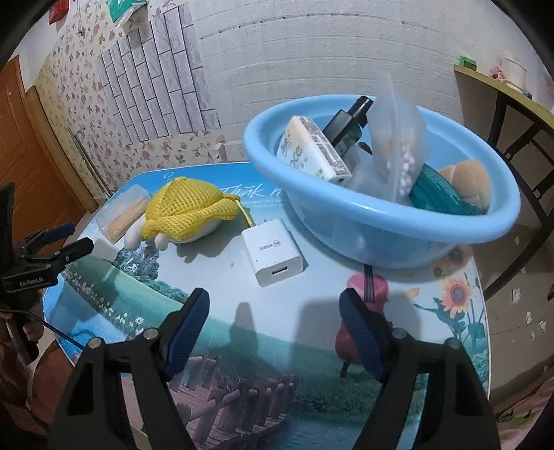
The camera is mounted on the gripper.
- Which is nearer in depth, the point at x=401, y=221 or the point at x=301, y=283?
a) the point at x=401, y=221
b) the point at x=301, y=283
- a
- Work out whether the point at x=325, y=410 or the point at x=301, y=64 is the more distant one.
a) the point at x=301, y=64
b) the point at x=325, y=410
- a
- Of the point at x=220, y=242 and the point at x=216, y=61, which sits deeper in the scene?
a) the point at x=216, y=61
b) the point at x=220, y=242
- a
